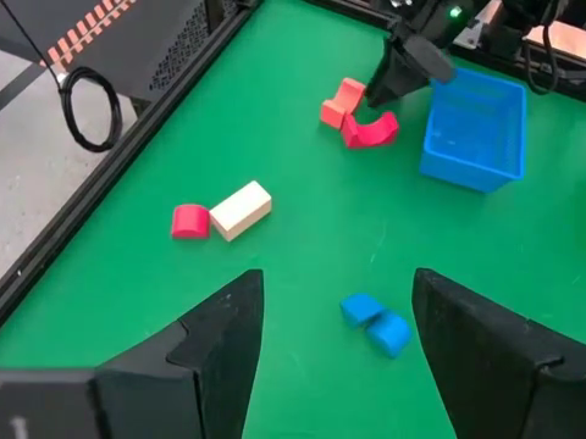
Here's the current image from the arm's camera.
Taking image rows numbered from the top, is the row of the small blue block at (390, 329) minus the row of the red block at (192, 214) negative or positive? Answer: positive
If the small blue block at (390, 329)'s image x-coordinate (increasing rightward) were mistakenly reported using the red block at (192, 214)'s, would the value be too large or too small? Answer: too small
Suppose the picture is reflected across a vertical line. Would the red block at (192, 214) then sit to the left or right of the small blue block at (390, 329)? Answer: right
Using screen coordinates where y increases downward, is the dy needed to move a cursor from the red block at (192, 214) to the small blue block at (390, 329) positive or negative? Answer: positive
